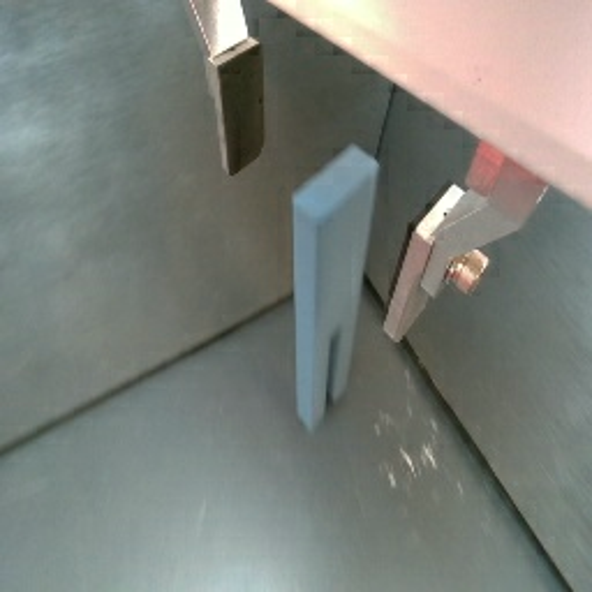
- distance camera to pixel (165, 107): 0.263 metres.
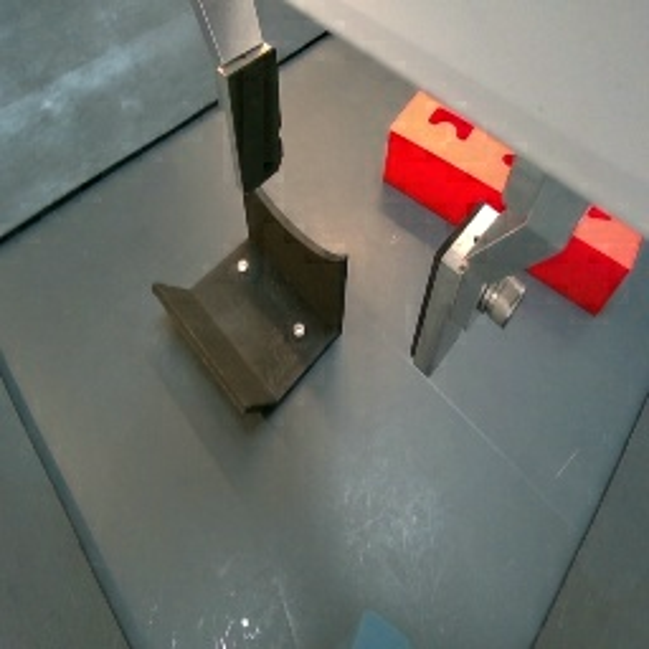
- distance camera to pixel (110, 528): 0.278 metres.
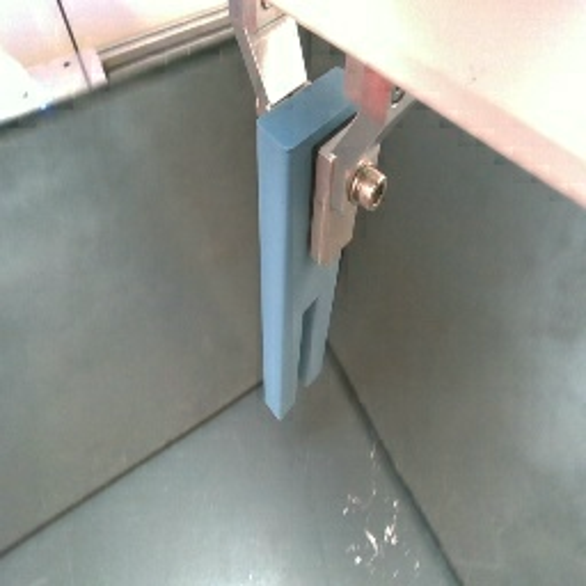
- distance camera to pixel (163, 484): 0.299 metres.
